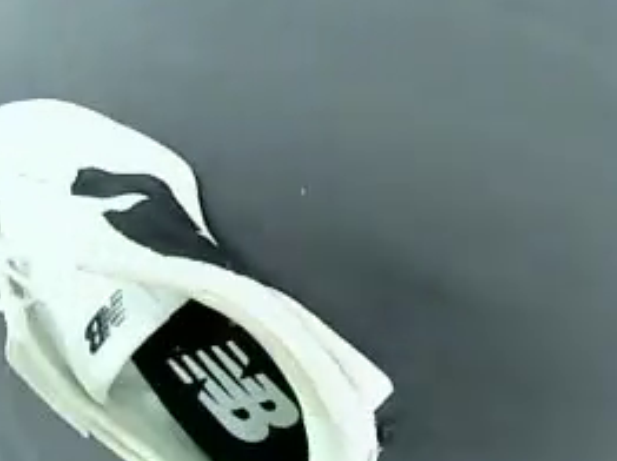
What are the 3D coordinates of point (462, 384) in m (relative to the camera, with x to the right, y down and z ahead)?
(0.075, 0.076, 0.228)

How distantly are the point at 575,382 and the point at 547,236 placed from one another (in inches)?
3.13

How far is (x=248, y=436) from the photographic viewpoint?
0.627 feet

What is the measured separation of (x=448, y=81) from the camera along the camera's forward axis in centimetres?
26.5

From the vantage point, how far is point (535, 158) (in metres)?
0.250

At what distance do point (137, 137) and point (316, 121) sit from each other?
10.0 centimetres

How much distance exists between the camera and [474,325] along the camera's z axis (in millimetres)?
234

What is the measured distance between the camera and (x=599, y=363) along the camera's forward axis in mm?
221

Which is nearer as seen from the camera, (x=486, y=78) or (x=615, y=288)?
(x=615, y=288)

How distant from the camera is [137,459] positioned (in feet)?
0.531

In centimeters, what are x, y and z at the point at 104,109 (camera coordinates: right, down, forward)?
(-13.1, -7.8, 28.9)

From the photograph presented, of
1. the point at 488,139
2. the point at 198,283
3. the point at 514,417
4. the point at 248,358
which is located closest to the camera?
the point at 198,283

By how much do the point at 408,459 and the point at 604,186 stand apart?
0.603 feet

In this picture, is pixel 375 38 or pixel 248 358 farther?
pixel 375 38

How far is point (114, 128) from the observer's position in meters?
0.258

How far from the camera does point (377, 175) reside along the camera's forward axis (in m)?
0.257

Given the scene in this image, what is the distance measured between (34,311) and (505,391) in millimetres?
218

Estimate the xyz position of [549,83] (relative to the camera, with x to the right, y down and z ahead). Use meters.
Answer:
(0.134, -0.092, 0.259)

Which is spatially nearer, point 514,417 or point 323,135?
point 514,417

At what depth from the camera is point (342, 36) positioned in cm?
27.9

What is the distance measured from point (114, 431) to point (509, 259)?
20.0cm

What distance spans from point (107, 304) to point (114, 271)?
0.012 m

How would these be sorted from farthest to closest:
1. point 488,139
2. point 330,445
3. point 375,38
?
1. point 375,38
2. point 488,139
3. point 330,445
